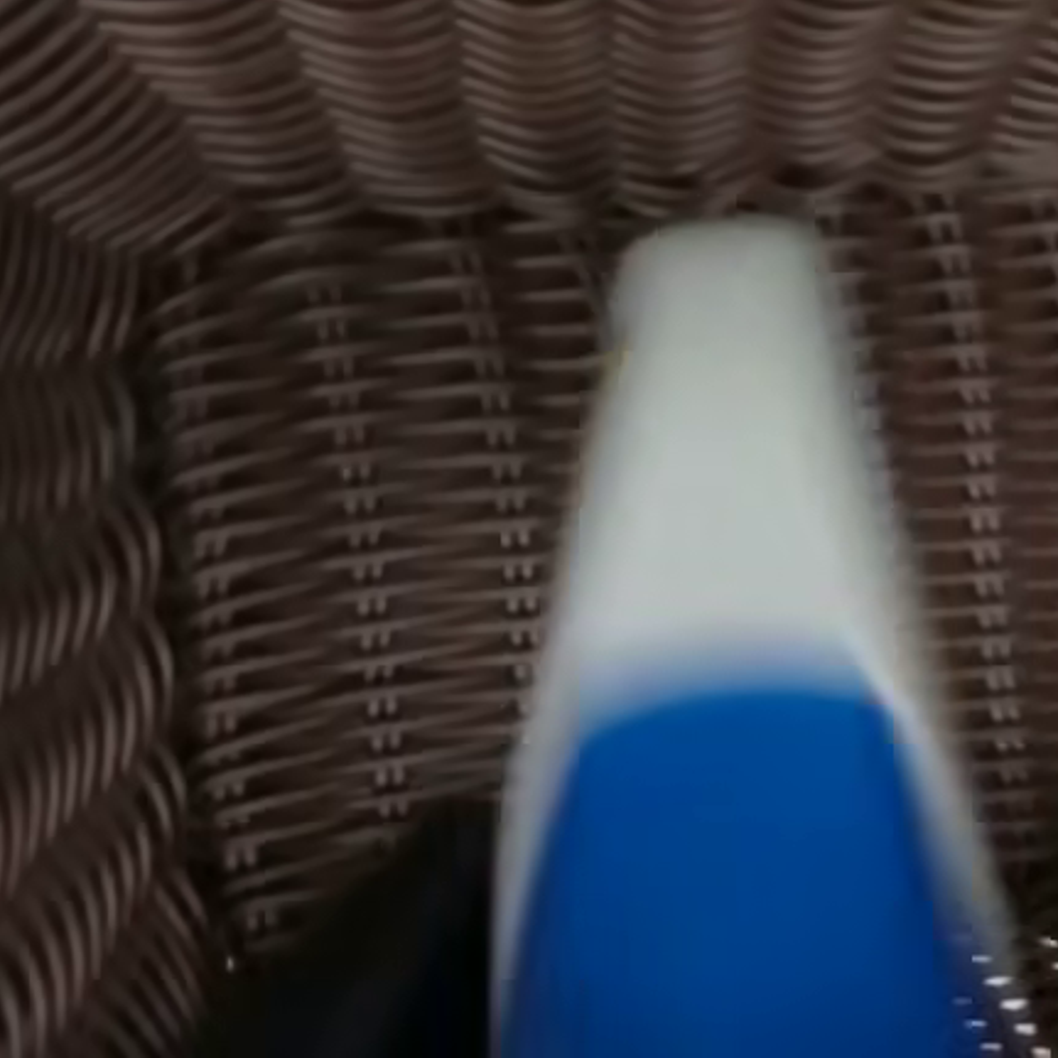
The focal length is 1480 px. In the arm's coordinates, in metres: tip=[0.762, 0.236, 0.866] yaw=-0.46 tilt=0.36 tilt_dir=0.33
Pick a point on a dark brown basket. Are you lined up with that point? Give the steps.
Dark brown basket: at (322, 497)
Where the gripper would land: (559, 537)
Offset right in the picture: about -0.039 m
Offset up in the picture: about 0.009 m
Picture right, in the arm's axes = (cos(yaw), sin(yaw)) = (cos(-0.46), sin(-0.46)) = (0.896, -0.444)
Picture up, in the arm's axes = (-sin(yaw), cos(yaw)) = (0.444, 0.896)
Move = offset right * picture right + offset up * picture up = -0.039 * (0.896, -0.444) + 0.009 * (0.444, 0.896) = (-0.031, 0.025) m
Target = tip + move = (0.762, 0.236) + (-0.031, 0.025) = (0.731, 0.261) m
Distance to move = sqrt((-0.031)^2 + 0.025^2) = 0.040 m
Lined up (within 0.02 m)? 0.040 >= 0.02, so no
